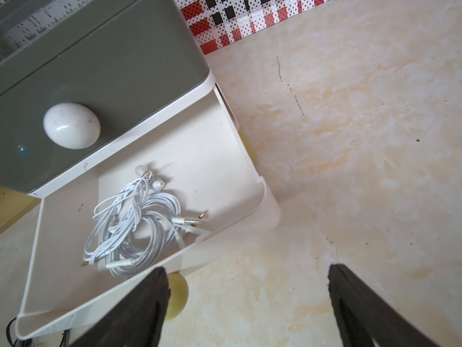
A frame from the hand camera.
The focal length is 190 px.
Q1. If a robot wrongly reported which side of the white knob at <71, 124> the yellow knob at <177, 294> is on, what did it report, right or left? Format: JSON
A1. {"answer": "left"}

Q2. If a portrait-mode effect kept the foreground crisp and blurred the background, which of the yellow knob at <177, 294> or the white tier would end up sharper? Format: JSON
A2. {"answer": "the yellow knob"}

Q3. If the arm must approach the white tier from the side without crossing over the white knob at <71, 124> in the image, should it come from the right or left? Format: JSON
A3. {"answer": "right"}

